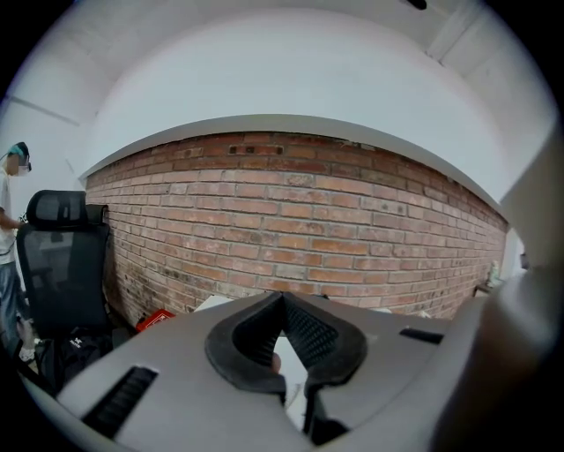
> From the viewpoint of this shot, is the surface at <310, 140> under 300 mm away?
No.
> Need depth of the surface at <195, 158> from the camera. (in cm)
51.2
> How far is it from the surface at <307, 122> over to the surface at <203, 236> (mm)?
585
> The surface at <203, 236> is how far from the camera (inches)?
20.2
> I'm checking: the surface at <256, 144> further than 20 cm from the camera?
Yes.
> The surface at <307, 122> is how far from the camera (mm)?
369
